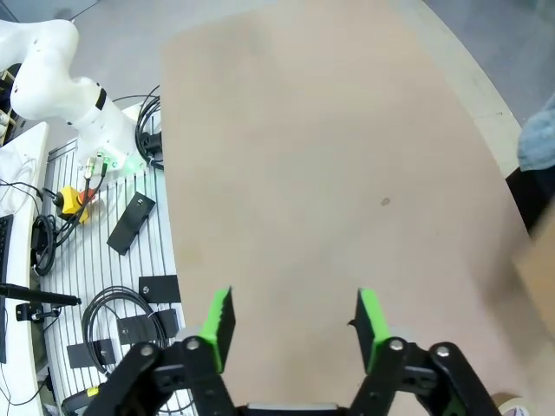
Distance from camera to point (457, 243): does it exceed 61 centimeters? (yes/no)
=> No
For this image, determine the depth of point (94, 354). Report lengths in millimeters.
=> 570 millimeters
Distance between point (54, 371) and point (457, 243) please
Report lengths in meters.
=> 0.965 meters
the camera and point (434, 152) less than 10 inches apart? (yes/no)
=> No
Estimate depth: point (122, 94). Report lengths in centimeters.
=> 185.5 centimeters
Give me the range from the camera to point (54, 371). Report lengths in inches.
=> 23.3 inches
